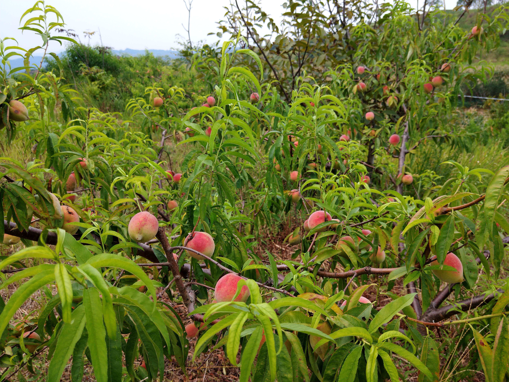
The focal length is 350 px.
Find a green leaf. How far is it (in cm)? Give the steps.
Pixel: (64, 290)
Edges: (60, 263), (68, 322)
Apparent size = √((68 - 60)² + (322 - 263)²) = 60 px
Physical size ≈ 7.7 cm
Depth = focal length · physical size / apparent size = 350 · 7.7 / 60 = 44.9 cm
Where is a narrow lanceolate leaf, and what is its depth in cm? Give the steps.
Pixel: (105, 298)
Edges: (88, 263), (115, 336)
Apparent size = √((115 - 88)² + (336 - 263)²) = 78 px
Physical size ≈ 10.9 cm
Depth = focal length · physical size / apparent size = 350 · 10.9 / 78 = 48.9 cm
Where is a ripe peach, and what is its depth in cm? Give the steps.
Pixel: (317, 339)
Edges: (317, 354), (324, 322)
Apparent size = √((324 - 317)² + (354 - 322)²) = 33 px
Physical size ≈ 7.2 cm
Depth = focal length · physical size / apparent size = 350 · 7.2 / 33 = 76.4 cm
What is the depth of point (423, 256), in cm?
93.9
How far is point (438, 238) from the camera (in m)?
0.814
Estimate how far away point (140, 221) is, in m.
0.953
